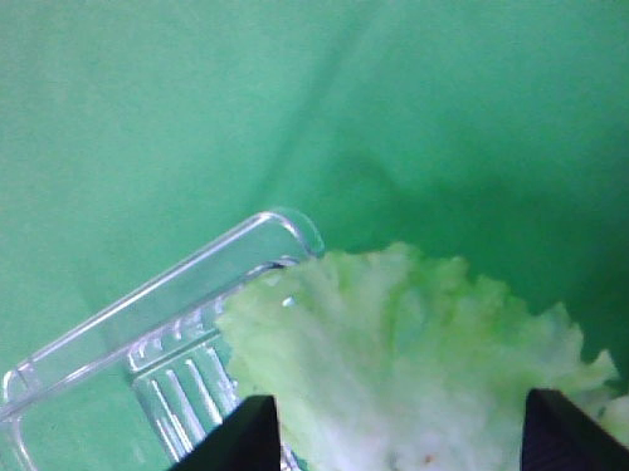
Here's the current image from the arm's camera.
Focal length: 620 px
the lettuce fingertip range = 1.0cm
